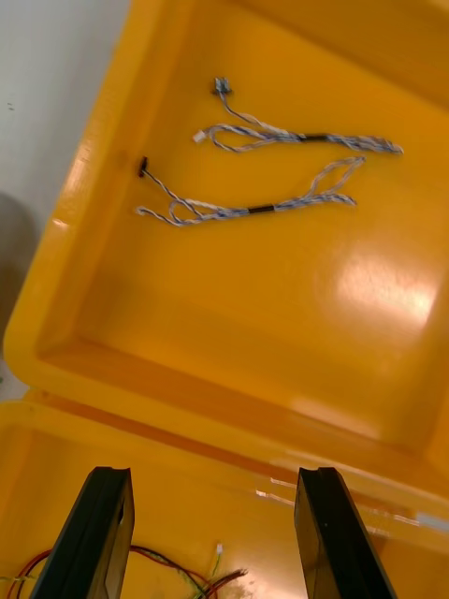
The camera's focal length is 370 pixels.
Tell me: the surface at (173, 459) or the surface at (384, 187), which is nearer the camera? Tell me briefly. The surface at (173, 459), by the look of it.
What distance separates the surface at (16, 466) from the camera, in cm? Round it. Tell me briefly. Depth: 27 cm.
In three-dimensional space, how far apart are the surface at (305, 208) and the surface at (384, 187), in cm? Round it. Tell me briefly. My estimate is 7 cm.
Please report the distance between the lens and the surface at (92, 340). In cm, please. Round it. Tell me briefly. Somewhere near 27 cm.
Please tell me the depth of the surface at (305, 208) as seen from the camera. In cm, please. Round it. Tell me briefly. Close to 28 cm.
